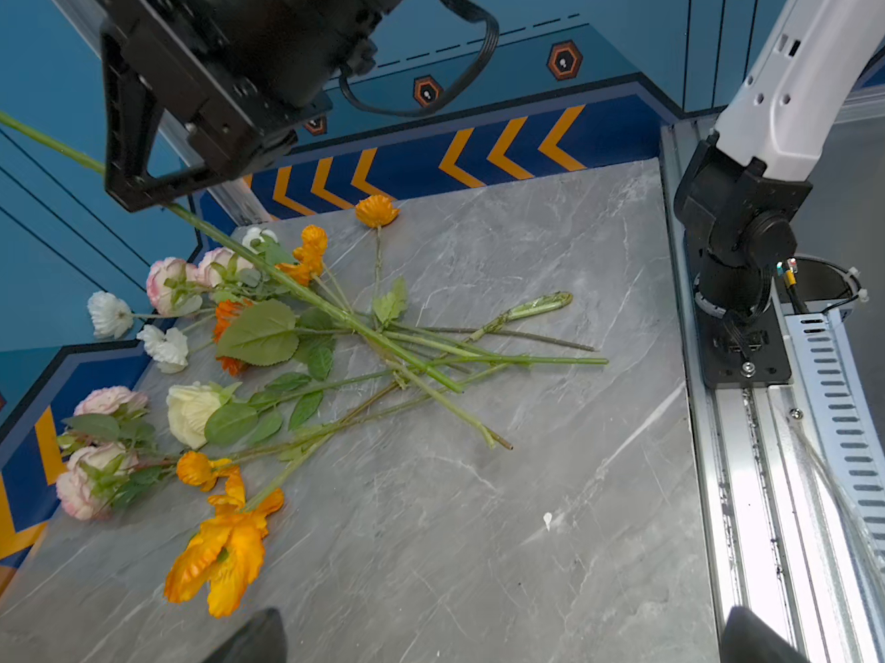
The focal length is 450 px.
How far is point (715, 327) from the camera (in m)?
0.433
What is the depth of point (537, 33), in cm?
57.0
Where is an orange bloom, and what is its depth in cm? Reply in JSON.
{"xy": [224, 553], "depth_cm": 30.1}
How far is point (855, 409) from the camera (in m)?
0.367
